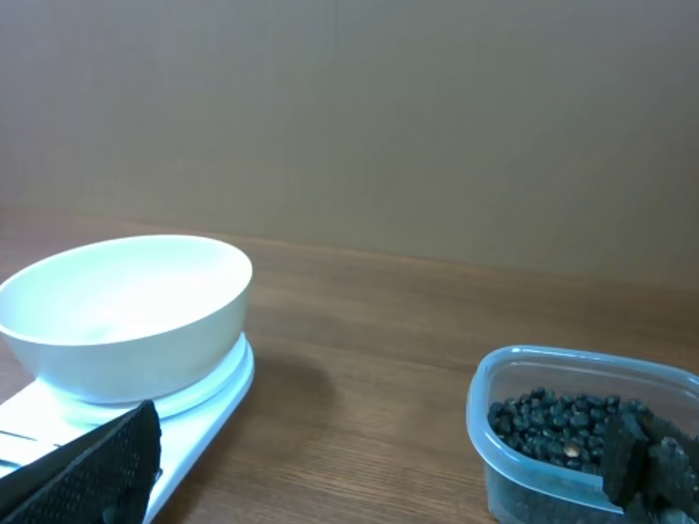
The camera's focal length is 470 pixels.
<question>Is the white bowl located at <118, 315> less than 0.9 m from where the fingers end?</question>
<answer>yes</answer>
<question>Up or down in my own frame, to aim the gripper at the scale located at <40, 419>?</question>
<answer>down</answer>
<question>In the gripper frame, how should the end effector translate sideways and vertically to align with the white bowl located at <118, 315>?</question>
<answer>left: 0.229 m, down: 0.133 m</answer>
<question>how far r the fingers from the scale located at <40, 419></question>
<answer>approx. 0.332 m</answer>
